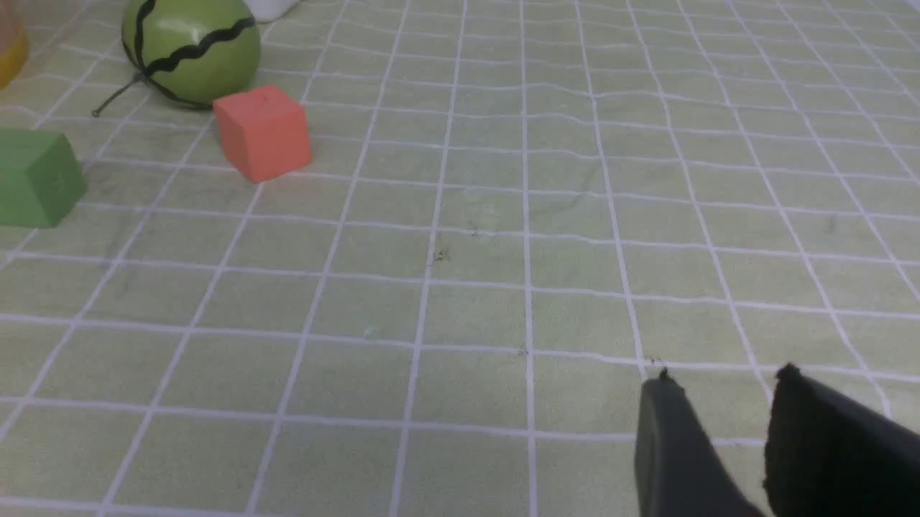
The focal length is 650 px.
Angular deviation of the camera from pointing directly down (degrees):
48
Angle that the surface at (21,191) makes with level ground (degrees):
88
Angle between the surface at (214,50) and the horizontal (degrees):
88
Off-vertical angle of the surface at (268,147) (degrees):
4
